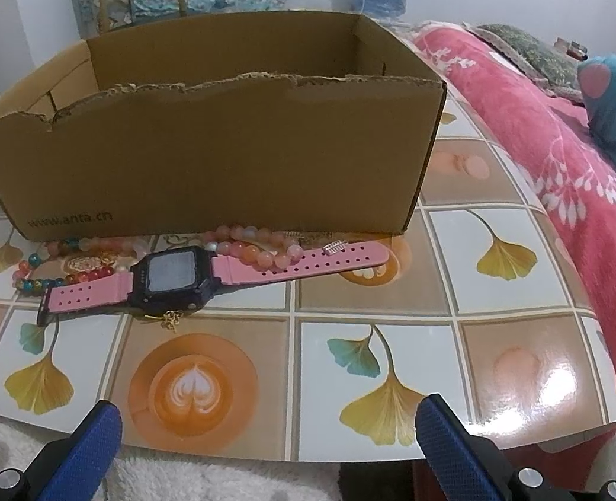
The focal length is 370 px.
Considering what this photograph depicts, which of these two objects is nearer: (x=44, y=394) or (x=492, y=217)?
(x=44, y=394)

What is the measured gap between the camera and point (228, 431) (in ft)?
0.476

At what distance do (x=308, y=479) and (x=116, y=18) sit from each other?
1.887m

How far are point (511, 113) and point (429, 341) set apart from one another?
14.33 inches

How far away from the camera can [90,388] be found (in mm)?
149

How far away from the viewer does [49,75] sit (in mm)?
213

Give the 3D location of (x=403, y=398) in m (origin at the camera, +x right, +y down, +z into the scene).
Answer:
(0.048, 0.070, 0.161)

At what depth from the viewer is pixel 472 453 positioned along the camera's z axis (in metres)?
0.073

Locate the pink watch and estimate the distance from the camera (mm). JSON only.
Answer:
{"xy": [181, 281], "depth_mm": 182}

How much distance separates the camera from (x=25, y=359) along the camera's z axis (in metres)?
0.155

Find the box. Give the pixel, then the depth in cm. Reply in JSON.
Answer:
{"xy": [211, 147], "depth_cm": 17.0}

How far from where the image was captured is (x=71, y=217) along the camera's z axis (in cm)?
18.6

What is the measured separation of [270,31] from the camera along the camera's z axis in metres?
0.308

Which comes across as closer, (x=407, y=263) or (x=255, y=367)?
(x=255, y=367)

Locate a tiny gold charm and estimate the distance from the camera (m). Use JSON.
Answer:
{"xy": [170, 319], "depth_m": 0.182}

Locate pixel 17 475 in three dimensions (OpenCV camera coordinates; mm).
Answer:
(-62, 46, 48)

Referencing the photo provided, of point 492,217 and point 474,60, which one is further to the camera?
point 474,60

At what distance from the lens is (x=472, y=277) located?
214 mm

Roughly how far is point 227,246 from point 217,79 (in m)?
0.218

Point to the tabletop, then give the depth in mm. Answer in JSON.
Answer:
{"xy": [388, 337], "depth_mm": 186}

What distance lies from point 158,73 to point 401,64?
24.1 cm

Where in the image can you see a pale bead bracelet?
(258, 251)
